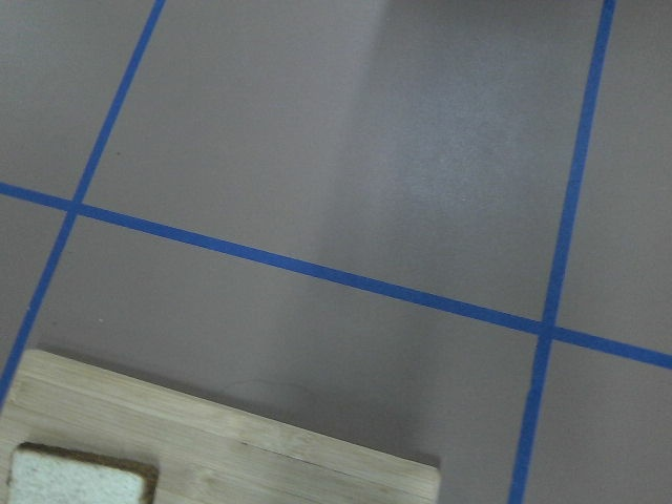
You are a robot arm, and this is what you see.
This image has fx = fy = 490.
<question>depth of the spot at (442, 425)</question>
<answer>35.7cm.</answer>
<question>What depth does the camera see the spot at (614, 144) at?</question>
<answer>39.6cm.</answer>
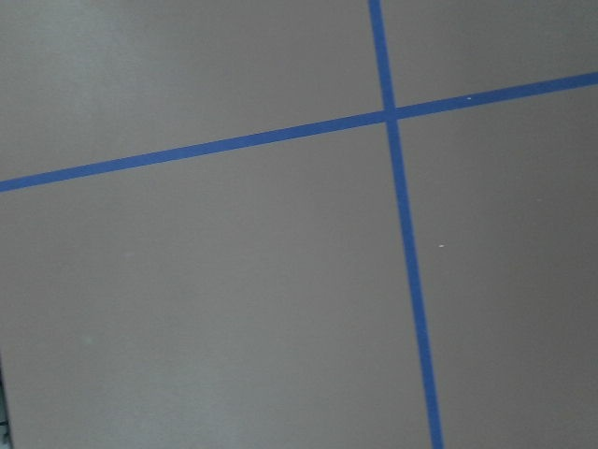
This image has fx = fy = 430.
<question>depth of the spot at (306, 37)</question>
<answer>37.9cm.</answer>
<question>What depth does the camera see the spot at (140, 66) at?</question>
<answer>39.7cm.</answer>
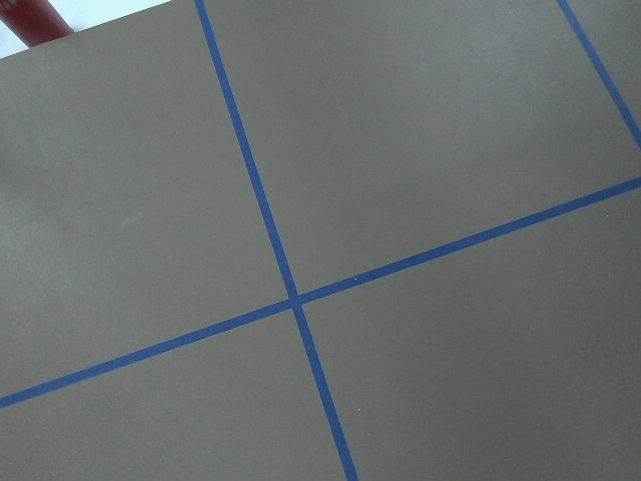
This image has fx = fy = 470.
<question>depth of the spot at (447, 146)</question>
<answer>50.2cm.</answer>
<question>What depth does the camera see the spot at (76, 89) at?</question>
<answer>54.5cm.</answer>
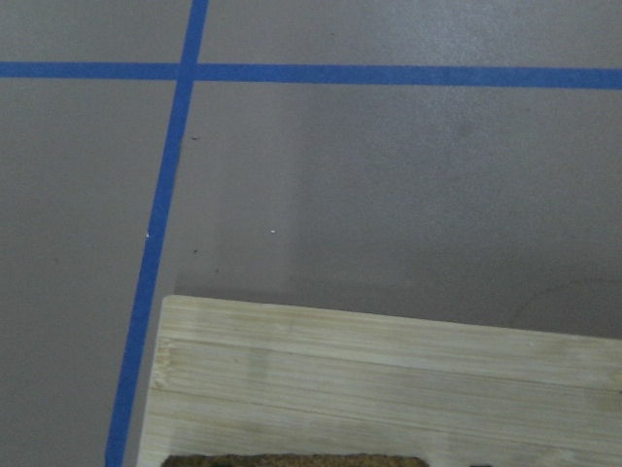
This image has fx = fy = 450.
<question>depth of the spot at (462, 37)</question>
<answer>22.8cm.</answer>
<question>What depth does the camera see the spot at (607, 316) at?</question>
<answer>19.2cm.</answer>
